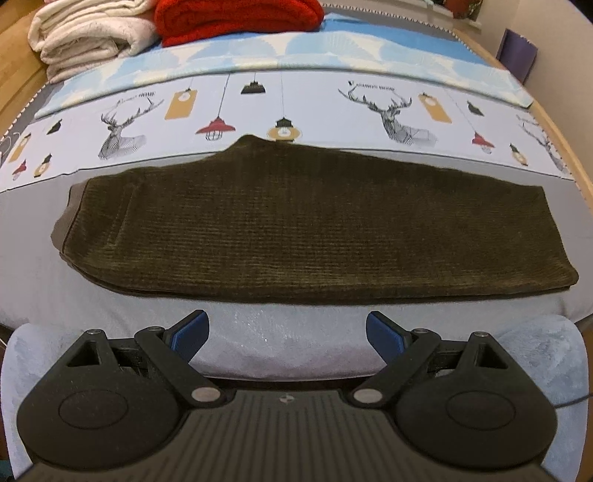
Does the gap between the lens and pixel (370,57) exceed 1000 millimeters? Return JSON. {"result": false}
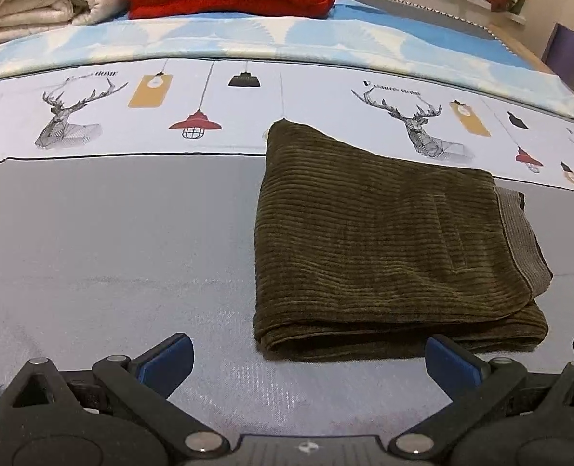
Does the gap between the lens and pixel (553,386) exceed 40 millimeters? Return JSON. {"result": true}
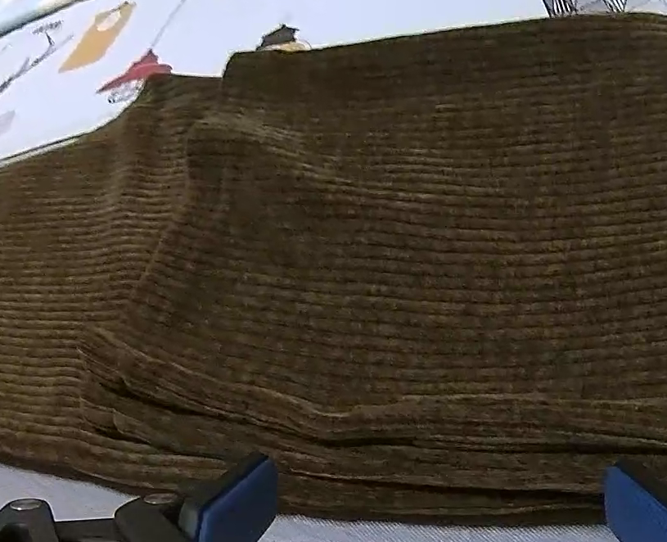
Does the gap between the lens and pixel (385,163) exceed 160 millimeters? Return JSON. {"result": true}
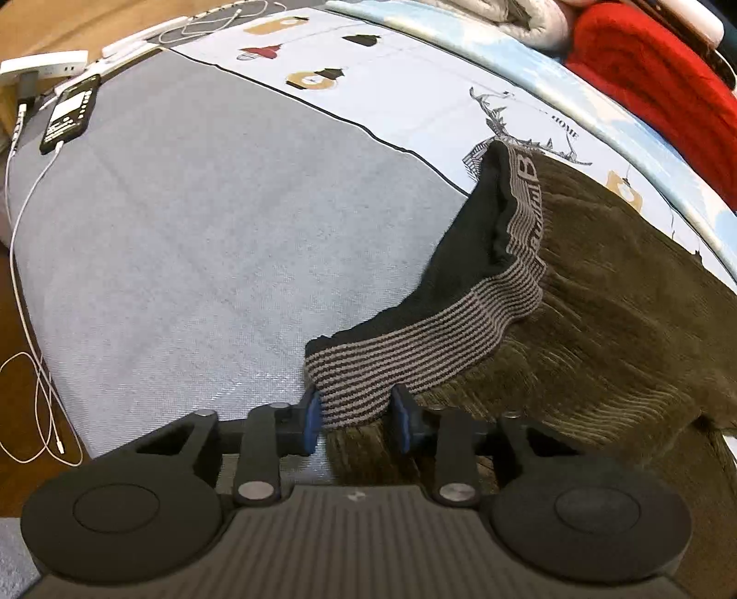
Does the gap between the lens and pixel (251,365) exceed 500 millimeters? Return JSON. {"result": false}
